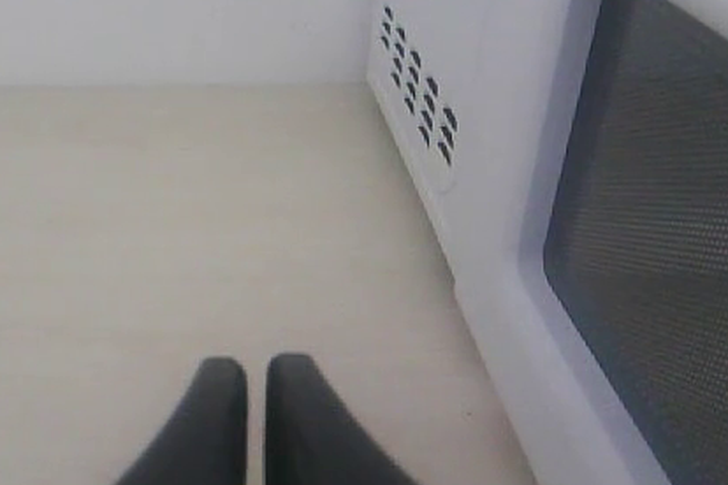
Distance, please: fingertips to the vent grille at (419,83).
400 millimeters

